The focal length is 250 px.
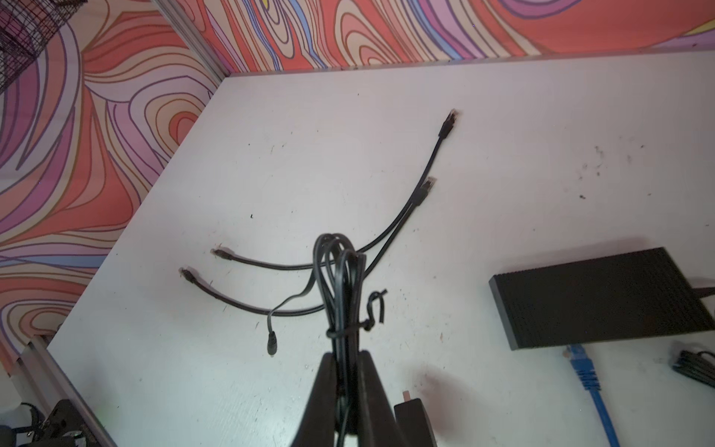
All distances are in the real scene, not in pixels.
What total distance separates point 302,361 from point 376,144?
32.5 cm

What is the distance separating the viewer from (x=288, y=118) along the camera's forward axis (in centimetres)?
53.4

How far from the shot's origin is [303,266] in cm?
36.9

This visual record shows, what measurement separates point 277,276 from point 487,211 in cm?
30.3

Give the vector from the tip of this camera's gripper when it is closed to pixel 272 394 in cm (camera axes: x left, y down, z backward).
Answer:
(8.7, 15.0, -21.8)

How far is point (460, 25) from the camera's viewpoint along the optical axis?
1.372 feet

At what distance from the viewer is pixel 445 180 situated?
1.153ft

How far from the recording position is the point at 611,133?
30.3 cm

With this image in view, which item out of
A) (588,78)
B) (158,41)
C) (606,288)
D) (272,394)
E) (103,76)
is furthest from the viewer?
(158,41)

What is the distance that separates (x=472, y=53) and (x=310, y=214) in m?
0.394

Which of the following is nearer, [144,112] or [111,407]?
[111,407]

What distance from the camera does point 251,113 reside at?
0.593m

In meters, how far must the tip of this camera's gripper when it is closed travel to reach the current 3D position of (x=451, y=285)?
0.237

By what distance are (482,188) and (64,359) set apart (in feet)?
2.539

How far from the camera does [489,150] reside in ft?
1.140

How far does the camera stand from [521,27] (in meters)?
0.388

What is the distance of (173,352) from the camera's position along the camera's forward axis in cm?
38.9

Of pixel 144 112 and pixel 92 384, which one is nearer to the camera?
pixel 92 384

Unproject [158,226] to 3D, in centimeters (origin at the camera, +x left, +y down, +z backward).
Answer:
(39.3, 0.7, -53.4)

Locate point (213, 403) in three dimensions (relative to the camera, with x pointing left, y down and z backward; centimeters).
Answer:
(17.2, 22.6, -33.4)

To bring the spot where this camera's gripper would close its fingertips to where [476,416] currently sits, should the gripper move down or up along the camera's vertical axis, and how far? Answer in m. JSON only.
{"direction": "down", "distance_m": 0.123}

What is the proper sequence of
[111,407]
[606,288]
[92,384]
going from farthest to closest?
[92,384], [111,407], [606,288]

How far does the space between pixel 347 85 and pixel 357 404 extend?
53.5 centimetres

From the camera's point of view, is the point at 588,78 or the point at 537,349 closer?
the point at 537,349

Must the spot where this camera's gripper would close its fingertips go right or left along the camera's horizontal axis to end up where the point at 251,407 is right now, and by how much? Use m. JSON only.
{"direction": "left", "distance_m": 0.114}

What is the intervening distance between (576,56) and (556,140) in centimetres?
15.1

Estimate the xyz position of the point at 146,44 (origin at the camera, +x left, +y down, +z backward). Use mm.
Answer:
(469, -399, -596)
